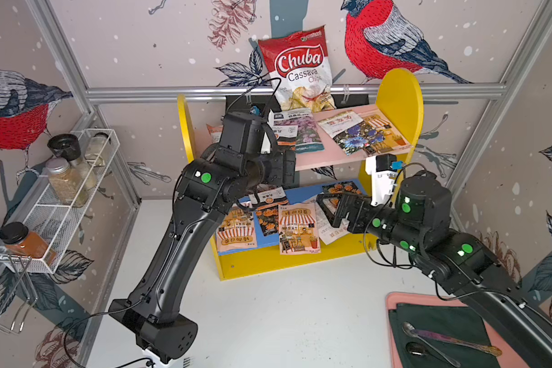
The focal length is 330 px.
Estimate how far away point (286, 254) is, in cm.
90.6
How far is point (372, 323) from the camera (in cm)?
91.3
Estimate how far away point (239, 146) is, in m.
0.499
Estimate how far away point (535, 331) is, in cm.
42.1
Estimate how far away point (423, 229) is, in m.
0.501
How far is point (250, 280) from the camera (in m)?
1.009
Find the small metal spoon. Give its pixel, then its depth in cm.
(454, 364), 83.8 cm
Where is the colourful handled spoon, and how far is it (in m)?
(409, 328), 0.892 m
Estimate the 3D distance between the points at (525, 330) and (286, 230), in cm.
60.7
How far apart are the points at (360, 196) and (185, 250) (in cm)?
31.1
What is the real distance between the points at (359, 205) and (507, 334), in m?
0.275
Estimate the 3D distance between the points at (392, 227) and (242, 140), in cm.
28.6
